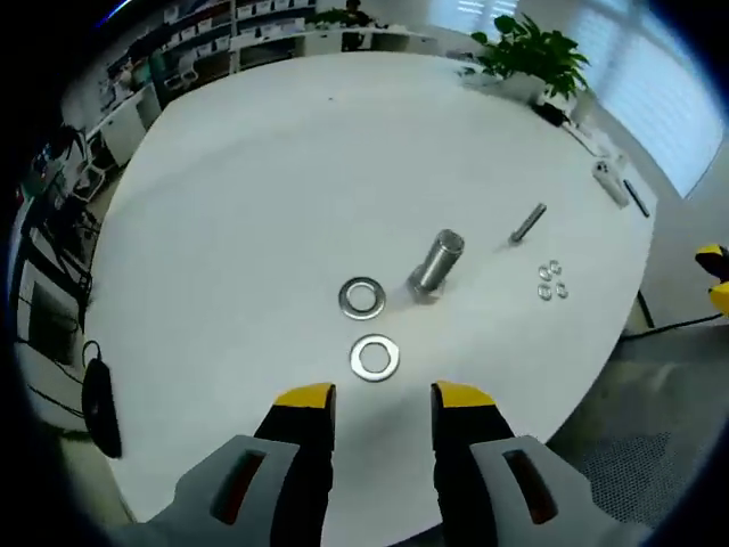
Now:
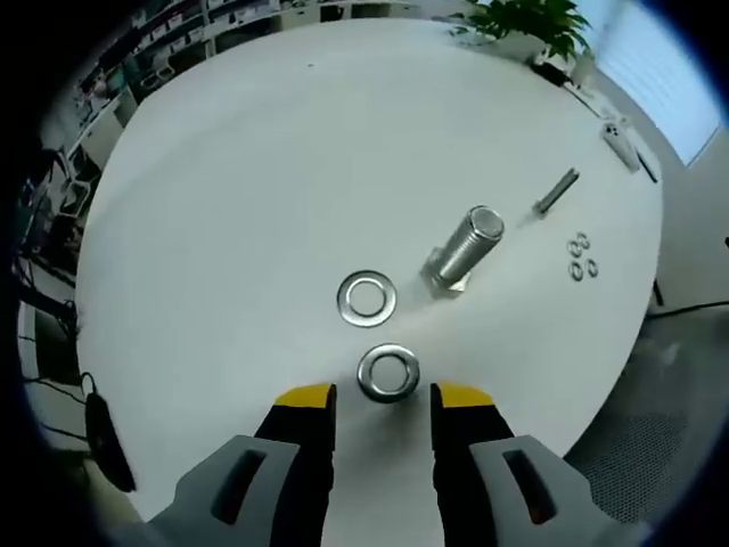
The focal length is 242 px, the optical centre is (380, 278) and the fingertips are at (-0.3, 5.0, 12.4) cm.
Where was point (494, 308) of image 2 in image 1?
[466, 315]
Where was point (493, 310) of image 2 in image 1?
[465, 317]
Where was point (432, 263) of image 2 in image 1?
[415, 276]
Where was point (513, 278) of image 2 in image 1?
[484, 293]
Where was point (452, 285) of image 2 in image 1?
[430, 292]
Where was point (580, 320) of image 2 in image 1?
[547, 335]
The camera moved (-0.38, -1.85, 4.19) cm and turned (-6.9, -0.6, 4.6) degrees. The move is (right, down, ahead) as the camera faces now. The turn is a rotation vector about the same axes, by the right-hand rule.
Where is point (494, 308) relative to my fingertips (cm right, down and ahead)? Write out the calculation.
Match in image 1: (466, 315)
Lens distortion: small
Corrected for the turn = (466, 315) rotated by (6.9, 0.6, -4.6) degrees = (470, 279)
Shift in y = 279 - 308 = -29 px
Pixels from centre = 279 - 278 = 1 px
Depth = (focal length * move down - pixels from centre * move ahead) / shift = (242 * (-1.85) - 1 * 4.19) / (-29) = (-447.7 - 4.19) / (-29) = -451.89 / (-29) = 15.6 cm
Right of the camera ~ 8.0 cm
Down from the camera ~ 2.1 cm
Offset = (right, down, depth) - fingertips = (8.0, 2.1, 15.6) - (-0.3, 5.0, 12.4) = (8.3, -2.9, 3.2) cm
Would closing now pinch that exact spot? no
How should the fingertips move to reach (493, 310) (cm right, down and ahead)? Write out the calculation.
Match in image 1: (465, 317)
Lens distortion: small
Corrected for the turn = (465, 317) rotated by (6.9, 0.6, -4.6) degrees = (469, 281)
Shift in y = 281 - 310 = -29 px
Pixels from centre = 281 - 278 = 3 px
Depth = (focal length * move down - pixels from centre * move ahead) / shift = (242 * (-1.85) - 3 * 4.19) / (-29) = (-447.7 - 12.57) / (-29) = -460.27 / (-29) = 15.9 cm
Right of the camera ~ 8.1 cm
Down from the camera ~ 2.3 cm
Offset = (right, down, depth) - fingertips = (8.1, 2.3, 15.9) - (-0.3, 5.0, 12.4) = (8.4, -2.7, 3.5) cm
Would closing now pinch that exact spot? no
